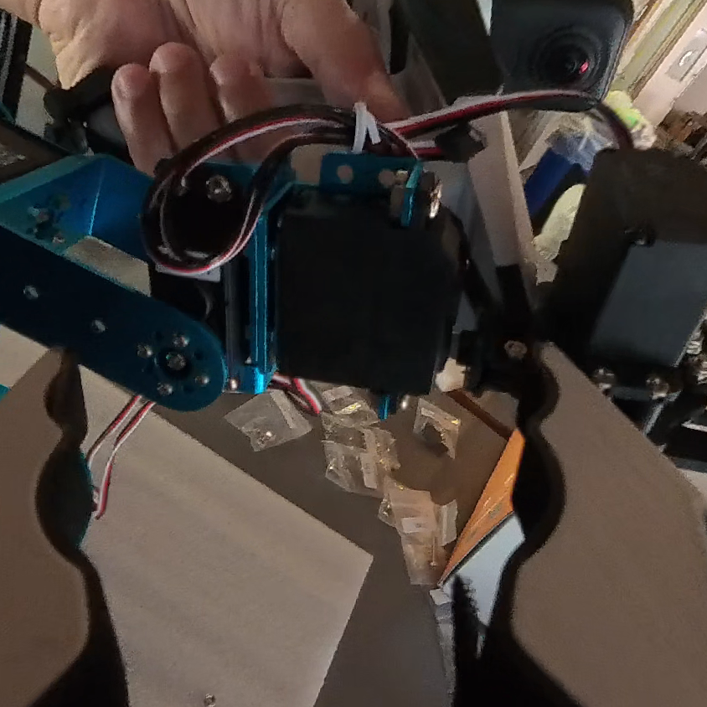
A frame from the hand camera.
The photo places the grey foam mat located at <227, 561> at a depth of 35.8 centimeters.
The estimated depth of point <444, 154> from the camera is 17.5 centimeters.
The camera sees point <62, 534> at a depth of 9.3 centimeters.
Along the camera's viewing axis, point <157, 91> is 21.3 centimeters out.
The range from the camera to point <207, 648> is 31.2 centimeters.
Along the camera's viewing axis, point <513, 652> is 6.9 centimeters out.
